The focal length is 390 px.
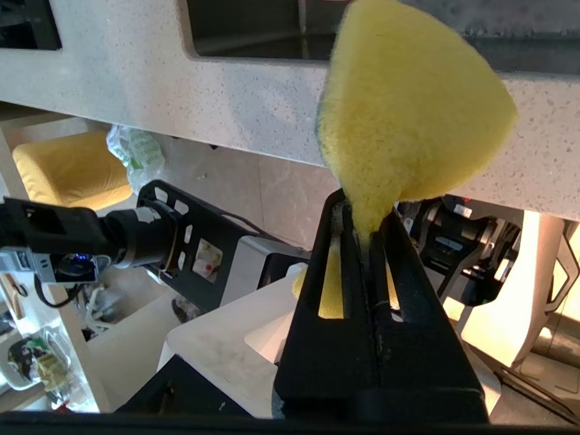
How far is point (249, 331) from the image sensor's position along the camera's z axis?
0.34m

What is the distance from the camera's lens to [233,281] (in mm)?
559

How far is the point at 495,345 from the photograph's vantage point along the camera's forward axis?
1028 millimetres

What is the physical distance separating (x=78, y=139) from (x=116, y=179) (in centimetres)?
27.1

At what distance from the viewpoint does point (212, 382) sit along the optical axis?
0.27 metres

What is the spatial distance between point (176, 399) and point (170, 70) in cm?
38.6

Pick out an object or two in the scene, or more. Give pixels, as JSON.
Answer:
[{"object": "sponge", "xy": [409, 114]}]

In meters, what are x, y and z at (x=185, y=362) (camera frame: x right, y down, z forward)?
(-0.075, 0.105, 0.286)

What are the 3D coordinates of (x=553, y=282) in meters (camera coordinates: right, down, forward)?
(0.656, 0.162, 0.918)

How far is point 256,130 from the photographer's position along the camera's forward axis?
44.8 centimetres

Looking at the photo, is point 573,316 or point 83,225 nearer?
point 83,225

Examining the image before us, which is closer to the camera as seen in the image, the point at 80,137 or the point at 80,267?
the point at 80,267

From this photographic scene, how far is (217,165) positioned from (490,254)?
1.27m

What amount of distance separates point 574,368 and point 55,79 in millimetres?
1473

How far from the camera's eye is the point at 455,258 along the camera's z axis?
986 millimetres

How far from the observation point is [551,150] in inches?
11.25

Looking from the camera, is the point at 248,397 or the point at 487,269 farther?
the point at 487,269

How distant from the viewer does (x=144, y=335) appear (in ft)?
6.19
